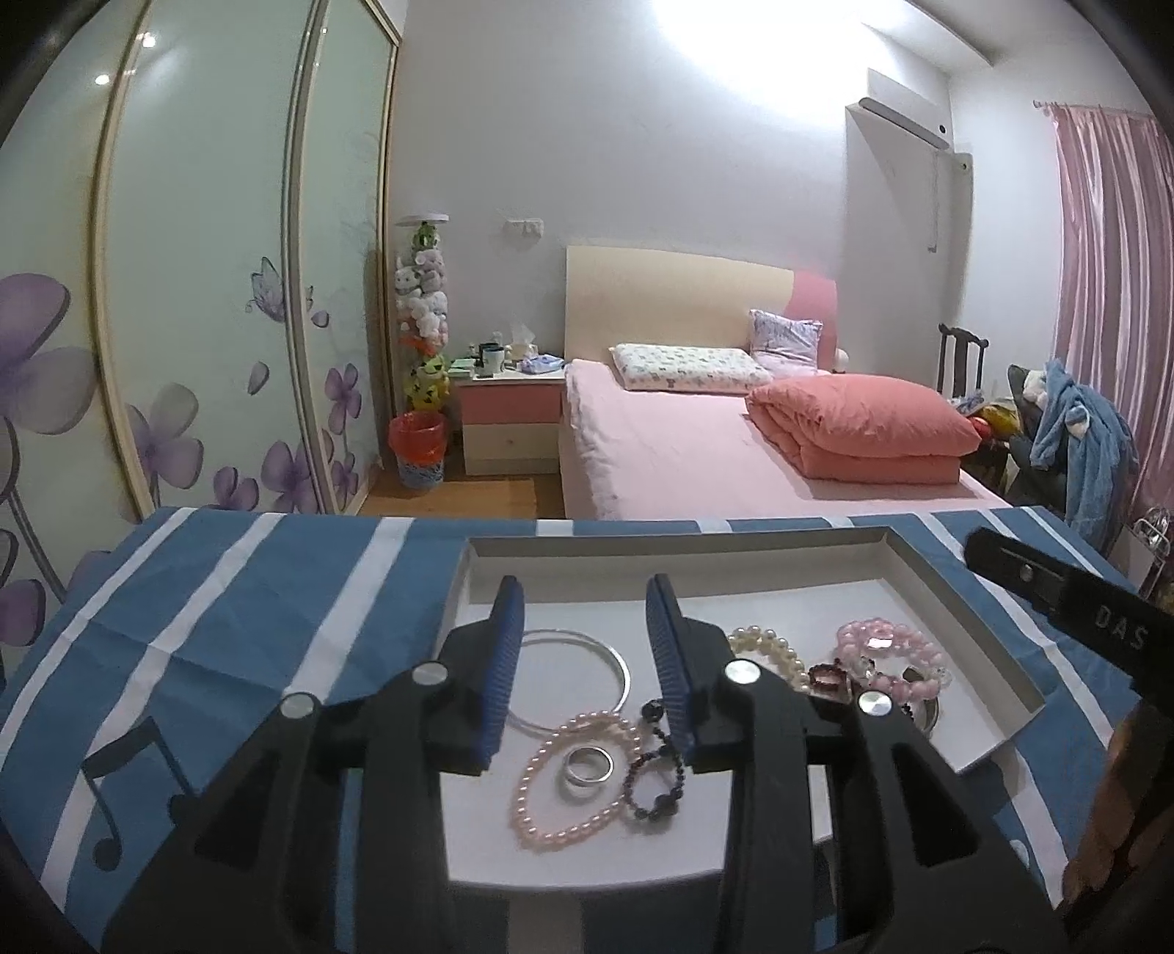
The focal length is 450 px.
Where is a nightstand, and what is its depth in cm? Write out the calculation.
Position in the image: (511, 415)
Endpoints: (508, 370), (511, 473)
Apparent size = √((511 − 508)² + (473 − 370)²) = 103 px
Real size ≈ 46.3 cm
Depth = focal length × real size ÷ apparent size = 450 × 46.3 ÷ 103 = 202.3 cm
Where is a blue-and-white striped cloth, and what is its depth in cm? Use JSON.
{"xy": [218, 614], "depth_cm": 22.4}
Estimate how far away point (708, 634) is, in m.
0.090
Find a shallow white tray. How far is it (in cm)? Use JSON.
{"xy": [800, 584], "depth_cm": 29.2}
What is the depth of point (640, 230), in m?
1.931
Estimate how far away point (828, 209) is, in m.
1.904
